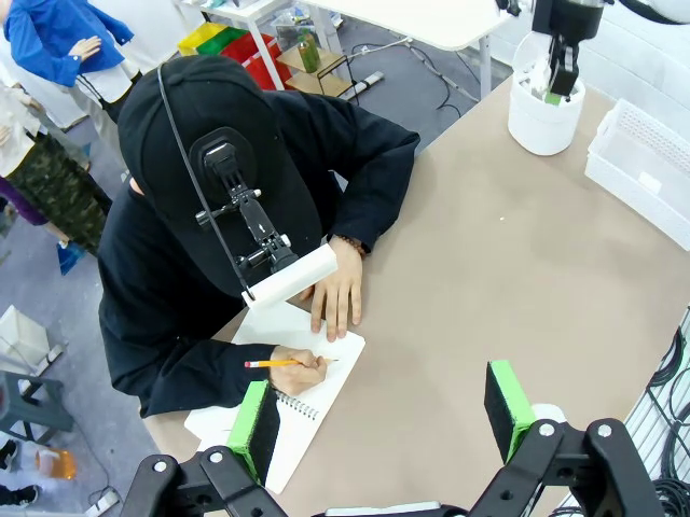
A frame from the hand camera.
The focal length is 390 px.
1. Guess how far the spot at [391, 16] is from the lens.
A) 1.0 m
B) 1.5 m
A
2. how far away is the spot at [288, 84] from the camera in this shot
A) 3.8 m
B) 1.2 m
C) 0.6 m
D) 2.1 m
D
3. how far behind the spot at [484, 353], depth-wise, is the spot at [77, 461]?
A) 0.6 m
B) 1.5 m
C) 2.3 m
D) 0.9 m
D
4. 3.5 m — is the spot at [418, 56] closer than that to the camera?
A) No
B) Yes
B
